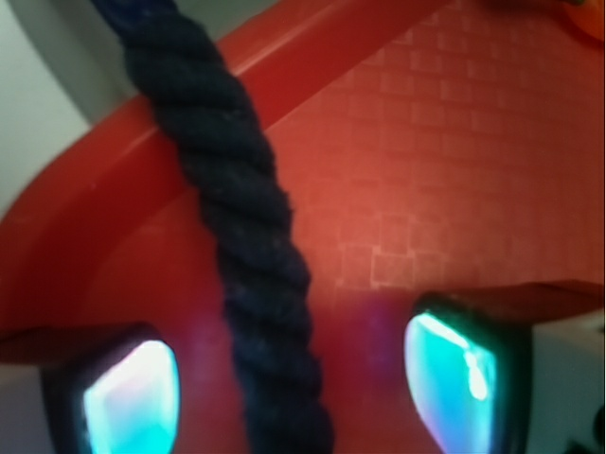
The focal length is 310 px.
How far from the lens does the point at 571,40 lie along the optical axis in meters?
0.083

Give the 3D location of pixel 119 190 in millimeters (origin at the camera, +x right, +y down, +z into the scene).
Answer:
(-33, -8, 61)

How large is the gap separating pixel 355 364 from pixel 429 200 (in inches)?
1.66

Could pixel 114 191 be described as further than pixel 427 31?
No

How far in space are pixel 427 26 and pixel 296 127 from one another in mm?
48

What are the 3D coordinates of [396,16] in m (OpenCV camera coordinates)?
(0.027, -0.054, 0.075)

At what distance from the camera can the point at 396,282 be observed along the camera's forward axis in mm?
71

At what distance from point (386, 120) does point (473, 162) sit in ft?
0.079

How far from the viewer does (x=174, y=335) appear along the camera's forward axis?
68 mm

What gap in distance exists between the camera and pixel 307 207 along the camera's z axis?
0.073 metres

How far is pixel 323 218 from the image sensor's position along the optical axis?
73 mm

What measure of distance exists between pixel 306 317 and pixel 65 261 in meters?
0.050

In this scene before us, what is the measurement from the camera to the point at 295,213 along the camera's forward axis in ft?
0.239

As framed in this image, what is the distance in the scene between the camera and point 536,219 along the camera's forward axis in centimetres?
7.4

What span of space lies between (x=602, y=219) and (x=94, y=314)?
5.14 inches

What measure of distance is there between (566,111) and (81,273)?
131mm

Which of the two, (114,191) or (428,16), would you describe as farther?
(428,16)

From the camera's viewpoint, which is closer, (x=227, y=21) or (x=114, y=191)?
(x=114, y=191)

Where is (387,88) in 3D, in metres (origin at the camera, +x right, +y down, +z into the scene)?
(0.026, -0.037, 0.078)

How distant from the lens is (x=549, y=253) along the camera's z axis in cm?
7.3

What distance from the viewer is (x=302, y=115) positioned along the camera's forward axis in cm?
7.6
